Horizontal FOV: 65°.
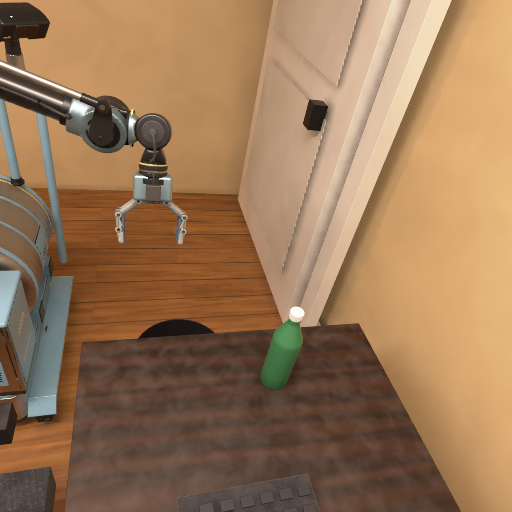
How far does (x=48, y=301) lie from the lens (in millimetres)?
1766

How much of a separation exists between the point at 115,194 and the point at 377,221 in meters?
1.895

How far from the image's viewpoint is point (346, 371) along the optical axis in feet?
3.403

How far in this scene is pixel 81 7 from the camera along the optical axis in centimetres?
209.3

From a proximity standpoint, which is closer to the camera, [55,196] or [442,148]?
[442,148]

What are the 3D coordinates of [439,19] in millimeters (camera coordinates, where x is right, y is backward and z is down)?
(506, -1113, -652)

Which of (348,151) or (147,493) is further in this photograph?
(348,151)

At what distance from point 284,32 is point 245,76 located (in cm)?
59.3

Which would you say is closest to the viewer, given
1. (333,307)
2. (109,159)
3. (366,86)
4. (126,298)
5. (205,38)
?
(366,86)

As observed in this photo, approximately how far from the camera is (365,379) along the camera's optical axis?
3.375ft

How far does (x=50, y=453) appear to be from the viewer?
1444 mm

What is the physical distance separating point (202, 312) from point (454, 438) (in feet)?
4.153

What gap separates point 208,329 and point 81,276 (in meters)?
0.916

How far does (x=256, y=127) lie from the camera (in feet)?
7.907

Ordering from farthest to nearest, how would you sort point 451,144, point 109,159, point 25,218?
point 109,159, point 25,218, point 451,144

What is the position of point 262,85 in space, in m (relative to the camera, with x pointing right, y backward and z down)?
(0.038, -2.336, -0.987)

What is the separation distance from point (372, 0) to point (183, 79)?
4.733 feet

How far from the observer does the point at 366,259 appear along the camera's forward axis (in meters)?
1.645

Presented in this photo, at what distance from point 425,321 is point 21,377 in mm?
1314

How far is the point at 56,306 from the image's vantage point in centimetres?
175.3

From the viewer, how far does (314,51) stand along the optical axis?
164.1 centimetres

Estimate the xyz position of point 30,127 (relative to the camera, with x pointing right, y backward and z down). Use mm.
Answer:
(-1348, -2413, -768)
